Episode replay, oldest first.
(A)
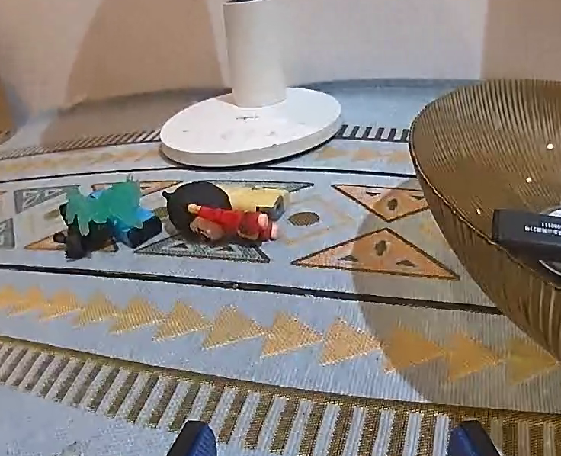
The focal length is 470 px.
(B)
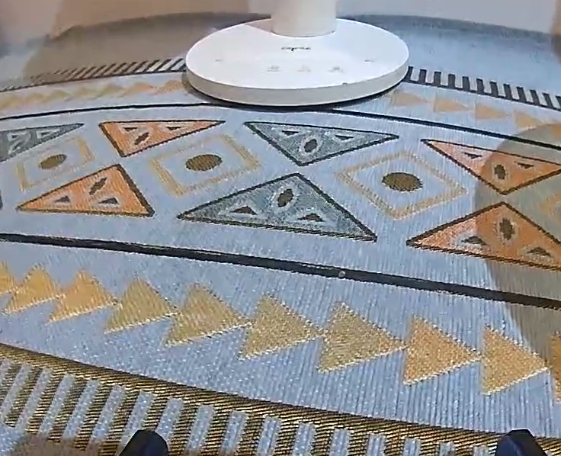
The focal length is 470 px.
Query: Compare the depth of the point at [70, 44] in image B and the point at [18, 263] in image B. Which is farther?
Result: The point at [70, 44] in image B
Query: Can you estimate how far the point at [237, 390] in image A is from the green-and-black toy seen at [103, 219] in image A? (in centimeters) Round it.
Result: 15 cm
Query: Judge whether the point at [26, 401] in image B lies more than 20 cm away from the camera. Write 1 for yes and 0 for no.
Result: 0
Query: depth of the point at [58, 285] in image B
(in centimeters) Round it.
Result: 18 cm
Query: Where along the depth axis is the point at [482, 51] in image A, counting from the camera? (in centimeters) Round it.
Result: 40 cm
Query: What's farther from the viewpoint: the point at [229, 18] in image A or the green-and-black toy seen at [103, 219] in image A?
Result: The point at [229, 18] in image A
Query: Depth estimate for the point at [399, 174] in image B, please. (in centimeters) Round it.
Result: 22 cm
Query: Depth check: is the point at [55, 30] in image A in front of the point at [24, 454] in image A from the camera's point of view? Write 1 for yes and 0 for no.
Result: 0
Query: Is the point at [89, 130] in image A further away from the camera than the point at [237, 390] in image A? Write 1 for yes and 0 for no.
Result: 1
